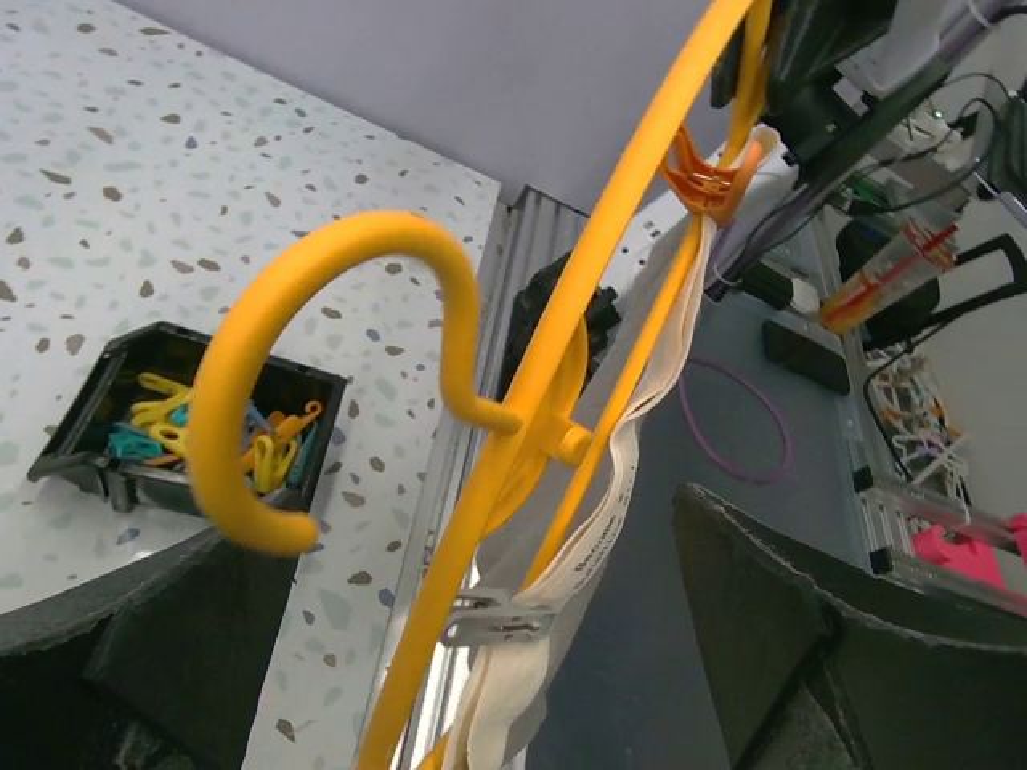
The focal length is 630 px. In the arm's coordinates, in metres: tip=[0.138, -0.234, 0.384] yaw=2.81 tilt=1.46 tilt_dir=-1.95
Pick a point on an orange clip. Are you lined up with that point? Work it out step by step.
Orange clip: at (711, 191)
Where the gripper would land if lowered straight down: (466, 519)
Error right in the image ~ 0.069 m
Error up in the image ~ 0.115 m
Image right, in the arm's axes = (cos(yaw), sin(yaw)) = (cos(2.81), sin(2.81)) = (-0.946, 0.326)
Image up, in the arm's axes = (-sin(yaw), cos(yaw)) = (-0.326, -0.946)
Move = error right * image right + error up * image up = 0.069 * (-0.946, 0.326) + 0.115 * (-0.326, -0.946) = (-0.103, -0.086) m
Target = tip + move = (0.138, -0.234) + (-0.103, -0.086) = (0.035, -0.320) m
Length of the move = sqrt((-0.103)**2 + (-0.086)**2) = 0.134 m
Lined up (within 0.02 m)? 0.134 >= 0.02, so no
